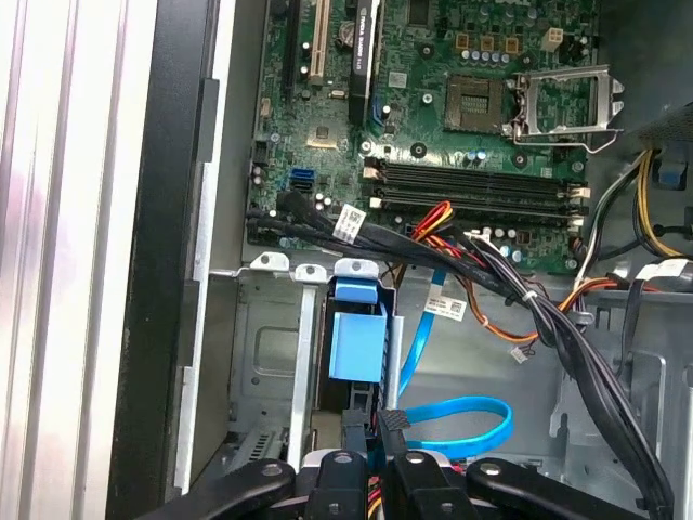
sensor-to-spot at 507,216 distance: 294 mm
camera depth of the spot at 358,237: 240 mm
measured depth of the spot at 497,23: 317 mm
